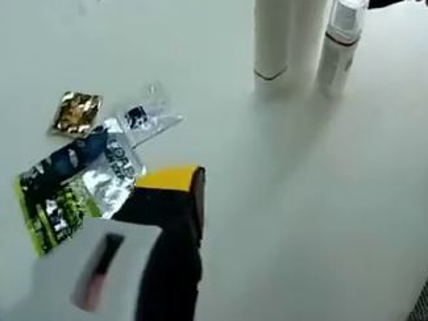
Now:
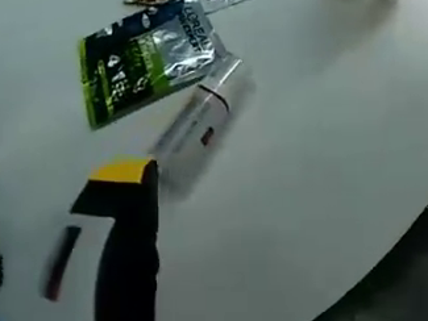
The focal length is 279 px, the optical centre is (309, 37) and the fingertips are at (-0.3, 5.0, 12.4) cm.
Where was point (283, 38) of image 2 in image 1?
[222, 169]
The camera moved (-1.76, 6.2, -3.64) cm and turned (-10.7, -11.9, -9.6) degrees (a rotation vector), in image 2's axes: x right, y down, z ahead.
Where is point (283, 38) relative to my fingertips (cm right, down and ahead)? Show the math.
Same point in image 1: (222, 169)
Lens distortion: too large to triangulate
Depth ≈ 28.8 cm
Right of the camera = (x − centre x) × depth ÷ focal length = (283 − 309) × 28.8 ÷ 279 = -2.7 cm
Down from the camera = (y − centre y) × depth ÷ focal length = (38 − 37) × 28.8 ÷ 279 = 0.1 cm
Offset = (right, down, depth) − fingertips = (-2.7, 0.1, 28.8) − (-0.3, 5.0, 12.4) = (-2.4, -4.9, 16.4) cm
Is that point where the fingertips would close? no
